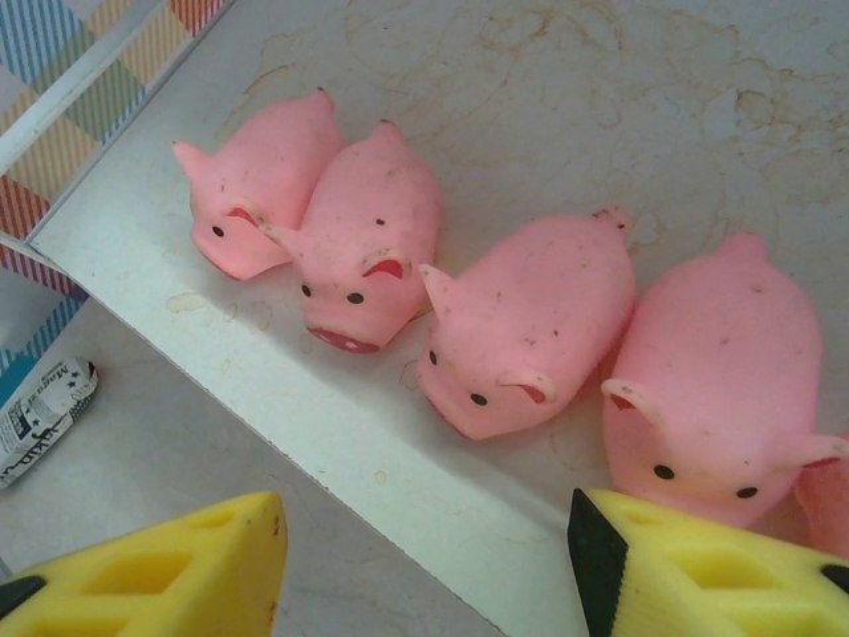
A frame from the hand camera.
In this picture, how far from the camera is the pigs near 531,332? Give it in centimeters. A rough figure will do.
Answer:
The depth is 9 cm.
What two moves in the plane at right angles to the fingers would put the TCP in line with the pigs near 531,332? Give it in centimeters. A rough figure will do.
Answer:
Just 2 cm right and 3 cm up.
